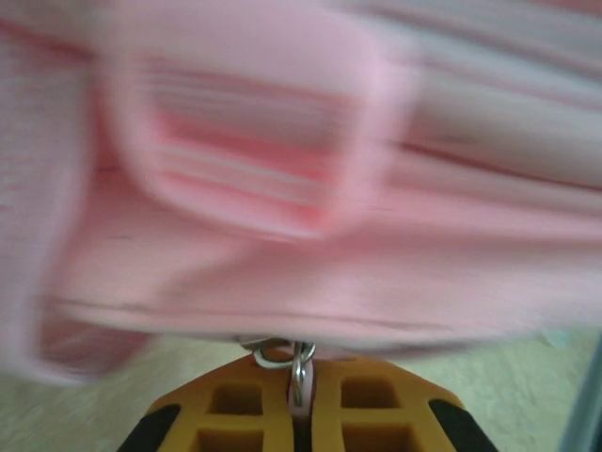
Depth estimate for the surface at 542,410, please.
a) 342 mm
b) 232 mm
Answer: a) 342 mm
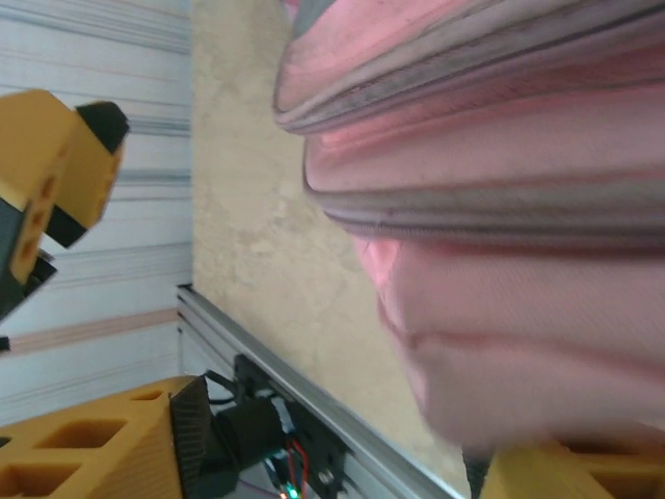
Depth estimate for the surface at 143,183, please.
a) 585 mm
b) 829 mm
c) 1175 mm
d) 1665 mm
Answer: a) 585 mm
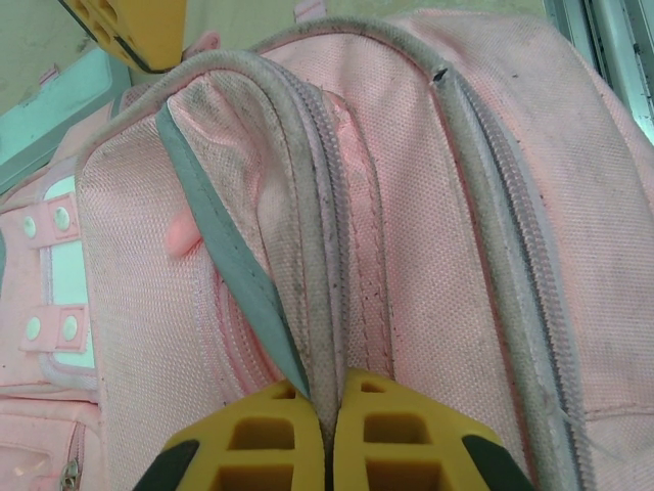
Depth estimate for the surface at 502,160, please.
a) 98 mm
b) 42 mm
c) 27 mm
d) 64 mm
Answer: a) 98 mm
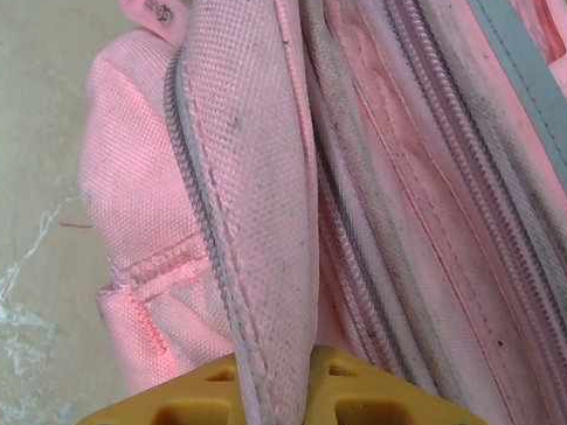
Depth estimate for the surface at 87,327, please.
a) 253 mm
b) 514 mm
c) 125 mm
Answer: a) 253 mm
